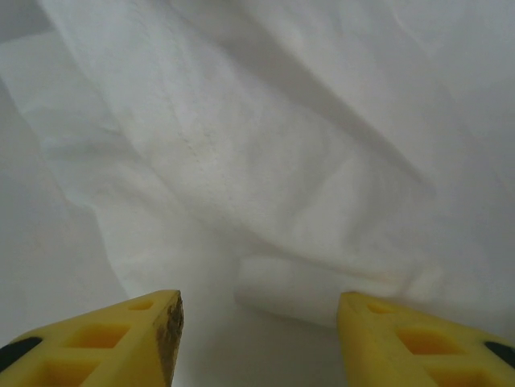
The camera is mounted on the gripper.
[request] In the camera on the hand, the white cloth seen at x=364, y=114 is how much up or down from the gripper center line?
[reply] Roughly 0.041 metres up.
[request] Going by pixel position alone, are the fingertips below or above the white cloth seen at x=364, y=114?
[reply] The fingertips appear below the white cloth seen at x=364, y=114 in the photo.
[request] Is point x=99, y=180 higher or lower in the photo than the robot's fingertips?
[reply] In the photo, point x=99, y=180 appears higher than the robot's fingertips.
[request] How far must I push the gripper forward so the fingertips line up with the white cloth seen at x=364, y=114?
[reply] 0.069 metres in the pointing direction.
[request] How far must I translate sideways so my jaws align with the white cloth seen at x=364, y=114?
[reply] It's 0.045 metres right.
